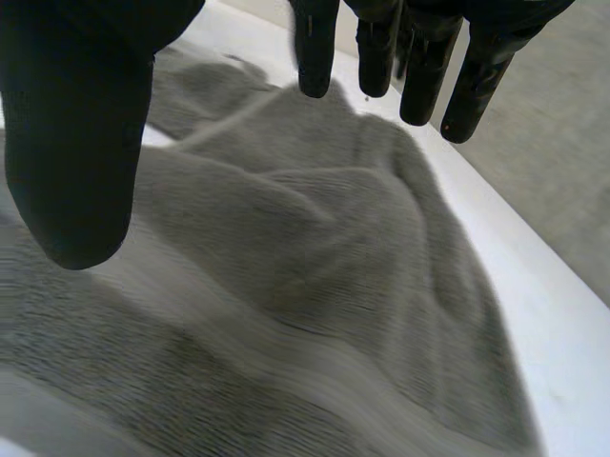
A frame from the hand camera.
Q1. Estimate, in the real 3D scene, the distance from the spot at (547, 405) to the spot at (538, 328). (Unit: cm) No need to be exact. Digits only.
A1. 10

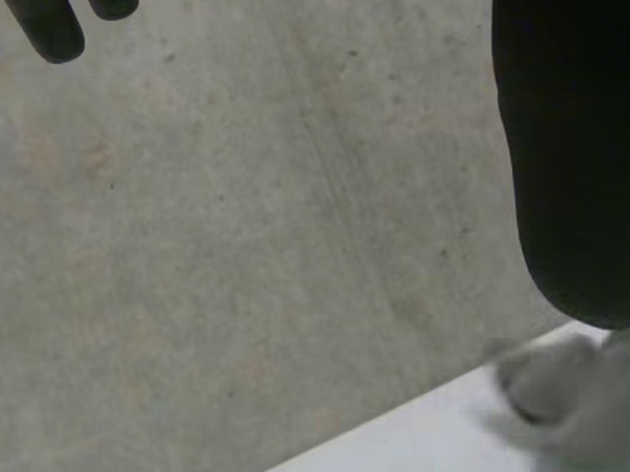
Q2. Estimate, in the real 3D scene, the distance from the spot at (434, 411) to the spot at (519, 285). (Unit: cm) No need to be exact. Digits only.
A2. 21

